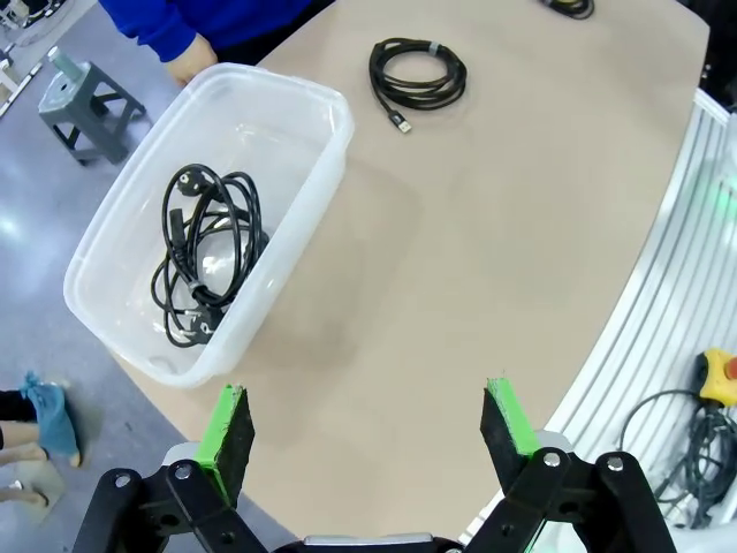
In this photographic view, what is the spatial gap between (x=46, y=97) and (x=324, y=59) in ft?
4.989

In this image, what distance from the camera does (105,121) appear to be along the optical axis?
158.1cm

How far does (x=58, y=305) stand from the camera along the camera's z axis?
1.462m

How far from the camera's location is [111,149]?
1515 mm

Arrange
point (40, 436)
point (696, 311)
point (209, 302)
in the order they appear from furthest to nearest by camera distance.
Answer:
point (40, 436) > point (696, 311) > point (209, 302)

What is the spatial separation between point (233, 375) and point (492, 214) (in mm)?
349

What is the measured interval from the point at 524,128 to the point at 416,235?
0.216 metres

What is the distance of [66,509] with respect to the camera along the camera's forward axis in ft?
4.025

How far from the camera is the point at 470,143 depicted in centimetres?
49.7

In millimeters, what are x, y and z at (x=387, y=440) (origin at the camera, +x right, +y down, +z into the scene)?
(21, 163, 413)

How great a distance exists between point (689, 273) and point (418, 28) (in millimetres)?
615

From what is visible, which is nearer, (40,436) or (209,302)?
(209,302)

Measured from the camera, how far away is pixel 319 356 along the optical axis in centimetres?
44.2

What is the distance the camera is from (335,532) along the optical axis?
390 mm

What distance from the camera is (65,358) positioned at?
4.596ft

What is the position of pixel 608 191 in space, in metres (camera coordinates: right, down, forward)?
(0.311, -0.119, 0.467)

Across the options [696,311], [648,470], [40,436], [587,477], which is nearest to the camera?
[587,477]

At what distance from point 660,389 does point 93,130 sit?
78.06 inches

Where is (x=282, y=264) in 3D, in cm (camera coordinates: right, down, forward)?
(-8.2, -1.9, 40.2)

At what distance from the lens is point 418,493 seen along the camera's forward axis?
1.300ft

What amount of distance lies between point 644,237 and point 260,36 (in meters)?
0.762

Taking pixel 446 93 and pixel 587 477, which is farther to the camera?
pixel 446 93

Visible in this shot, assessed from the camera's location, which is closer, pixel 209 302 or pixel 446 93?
pixel 209 302
